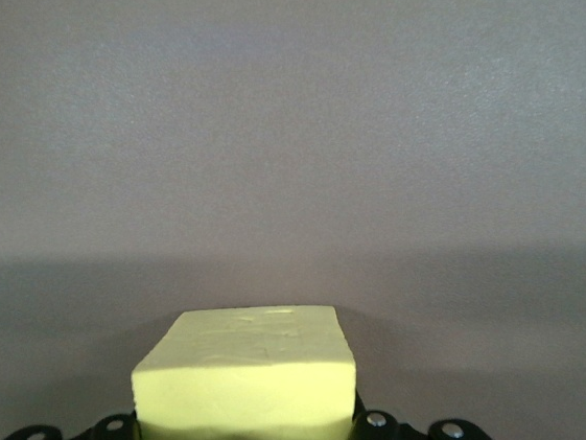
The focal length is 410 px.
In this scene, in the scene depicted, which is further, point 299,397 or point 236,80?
point 236,80

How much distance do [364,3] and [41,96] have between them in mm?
140

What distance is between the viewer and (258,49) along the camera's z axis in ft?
0.54

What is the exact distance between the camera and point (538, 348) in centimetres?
17.3

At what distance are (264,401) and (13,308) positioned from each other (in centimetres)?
13.7

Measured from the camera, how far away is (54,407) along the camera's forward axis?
0.18m

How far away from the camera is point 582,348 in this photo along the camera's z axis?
172 mm

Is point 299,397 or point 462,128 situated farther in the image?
point 462,128

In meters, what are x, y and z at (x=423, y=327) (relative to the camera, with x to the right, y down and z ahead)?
(0.056, 0.046, 0.173)

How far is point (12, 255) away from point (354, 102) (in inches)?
6.40

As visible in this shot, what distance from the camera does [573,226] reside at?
6.64 inches

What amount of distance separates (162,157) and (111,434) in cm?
10.6

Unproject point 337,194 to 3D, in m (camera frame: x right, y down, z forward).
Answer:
(0.019, -0.010, 0.169)

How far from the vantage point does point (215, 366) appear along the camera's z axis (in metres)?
0.11

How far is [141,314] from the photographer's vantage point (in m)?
0.17

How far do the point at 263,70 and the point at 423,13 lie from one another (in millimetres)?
68

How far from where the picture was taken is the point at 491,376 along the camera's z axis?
0.17 metres

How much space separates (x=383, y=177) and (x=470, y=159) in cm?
3.6

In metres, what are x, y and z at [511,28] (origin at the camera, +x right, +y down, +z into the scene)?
(0.087, -0.076, 0.164)

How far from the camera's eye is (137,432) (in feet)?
0.35
